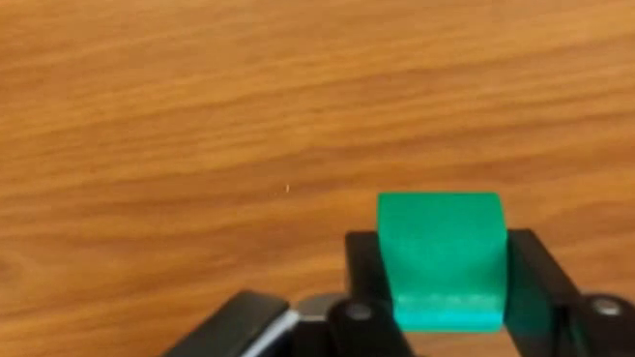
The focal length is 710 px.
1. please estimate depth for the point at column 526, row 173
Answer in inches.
Maybe 11.7 in.
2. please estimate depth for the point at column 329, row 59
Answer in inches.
Maybe 11.7 in.
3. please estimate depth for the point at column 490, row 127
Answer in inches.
Maybe 11.6 in.
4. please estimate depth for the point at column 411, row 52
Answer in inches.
Maybe 11.5 in.
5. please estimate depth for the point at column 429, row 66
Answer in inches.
Maybe 11.5 in.
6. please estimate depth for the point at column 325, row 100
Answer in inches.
Maybe 11.8 in.
